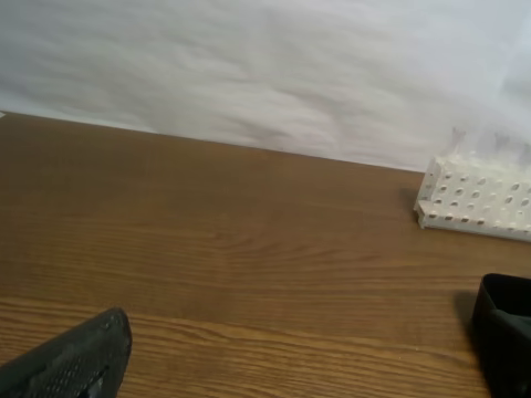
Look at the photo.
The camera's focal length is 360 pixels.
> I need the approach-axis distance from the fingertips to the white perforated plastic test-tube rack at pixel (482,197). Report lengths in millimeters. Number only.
356
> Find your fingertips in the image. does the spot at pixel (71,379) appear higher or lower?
lower
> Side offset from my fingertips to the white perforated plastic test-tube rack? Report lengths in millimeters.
right by 210
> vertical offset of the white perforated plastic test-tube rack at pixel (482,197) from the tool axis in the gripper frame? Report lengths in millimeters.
down by 128
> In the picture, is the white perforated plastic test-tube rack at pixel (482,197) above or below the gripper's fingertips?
above
